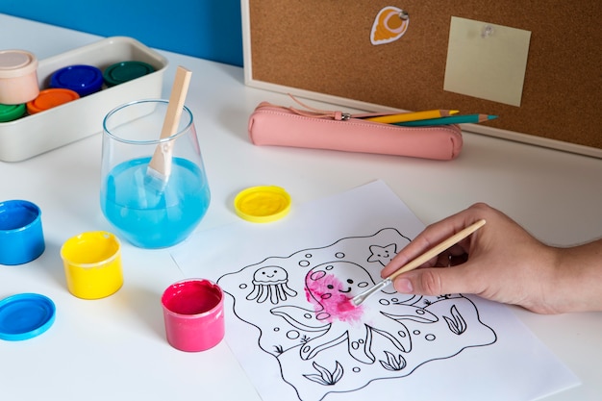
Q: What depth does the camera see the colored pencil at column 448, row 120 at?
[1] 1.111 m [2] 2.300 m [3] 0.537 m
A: [1] 1.111 m
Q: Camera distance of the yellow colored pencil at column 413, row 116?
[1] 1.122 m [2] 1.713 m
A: [1] 1.122 m
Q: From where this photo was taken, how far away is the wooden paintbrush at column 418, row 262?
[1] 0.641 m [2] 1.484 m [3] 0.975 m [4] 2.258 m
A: [3] 0.975 m
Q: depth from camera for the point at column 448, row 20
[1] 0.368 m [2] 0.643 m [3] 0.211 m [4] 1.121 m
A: [4] 1.121 m
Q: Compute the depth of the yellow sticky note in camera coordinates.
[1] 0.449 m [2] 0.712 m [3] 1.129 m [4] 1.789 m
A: [3] 1.129 m
